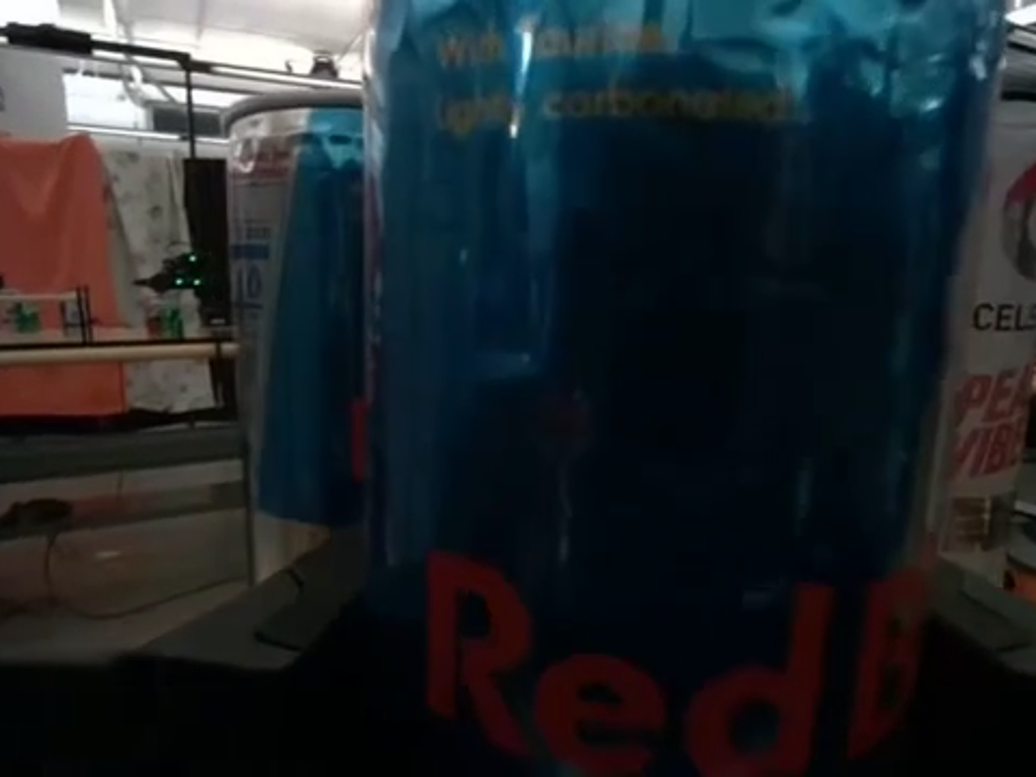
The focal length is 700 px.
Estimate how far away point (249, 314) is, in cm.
12.3
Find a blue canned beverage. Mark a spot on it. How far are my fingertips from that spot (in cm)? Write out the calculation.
Where the fingertips would meet: at (606, 516), depth ≈ 11.0 cm
Blue canned beverage: at (674, 175), depth ≈ 5.4 cm
Forward = object depth - fingertip depth = 5.4 - 11.0 = -5.6 cm
Right of the fingertips ≈ 0.0 cm
Down from the fingertips ≈ -3.6 cm
Total distance = √(forward² + right² + down²) = √((-5.6)² + 0.0² + (-3.6)²) = 6.7 cm
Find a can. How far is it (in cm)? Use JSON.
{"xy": [294, 162], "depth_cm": 11.4}
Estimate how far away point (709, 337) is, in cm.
5.5
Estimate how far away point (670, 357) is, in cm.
5.5
